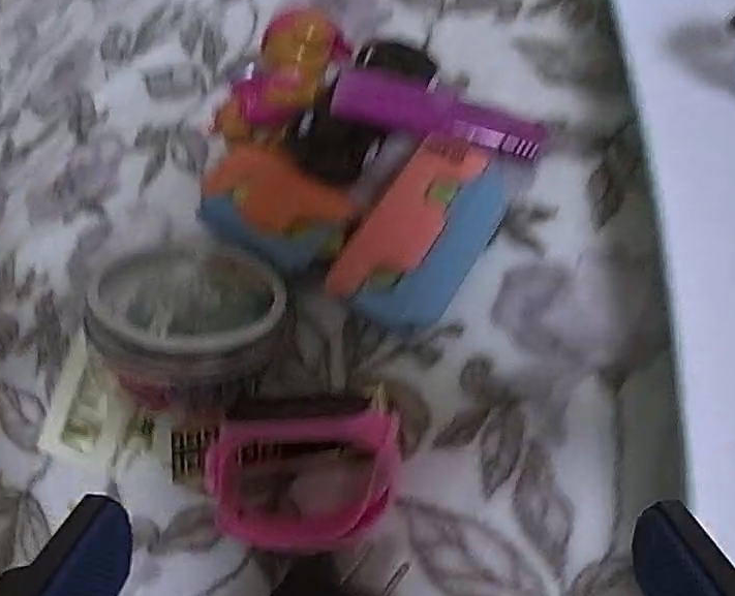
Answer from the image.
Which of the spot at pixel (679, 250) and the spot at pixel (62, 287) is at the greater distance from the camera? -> the spot at pixel (62, 287)
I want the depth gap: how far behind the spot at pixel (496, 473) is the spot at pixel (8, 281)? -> 12.0 cm
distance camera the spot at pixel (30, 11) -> 47.5 cm
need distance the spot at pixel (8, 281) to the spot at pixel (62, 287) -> 4.8 cm
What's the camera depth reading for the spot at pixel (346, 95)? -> 23.0 cm
